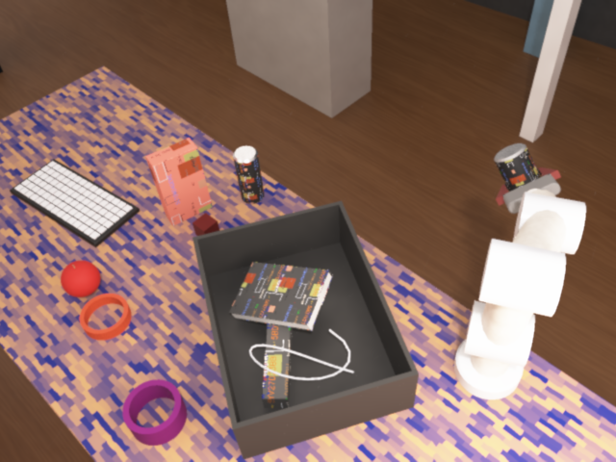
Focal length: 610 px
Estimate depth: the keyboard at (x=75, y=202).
1.41 meters

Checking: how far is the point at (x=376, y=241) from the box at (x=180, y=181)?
1.00 meters

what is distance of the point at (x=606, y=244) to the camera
2.08 meters

